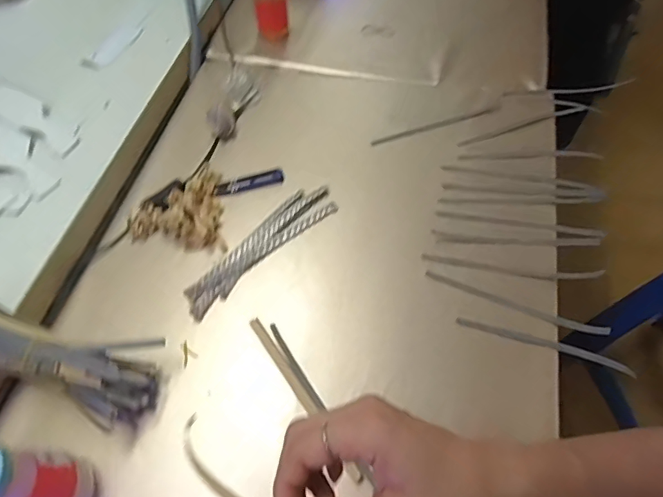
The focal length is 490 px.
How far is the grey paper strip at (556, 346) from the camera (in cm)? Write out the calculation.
Edge pixels: (455, 318), (633, 372)
True span ≈ 18.8 cm
Apparent span = √((633 - 455)² + (372 - 318)²) = 186 px
Depth = focal length × true span / apparent span = 490 × 18.8 / 186 = 49.5 cm
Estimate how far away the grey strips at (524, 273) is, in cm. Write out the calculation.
Edge pixels: (423, 260), (601, 276)
True span ≈ 19.6 cm
Apparent span = √((601 - 423)² + (276 - 260)²) = 179 px
Depth = focal length × true span / apparent span = 490 × 19.6 / 179 = 53.7 cm
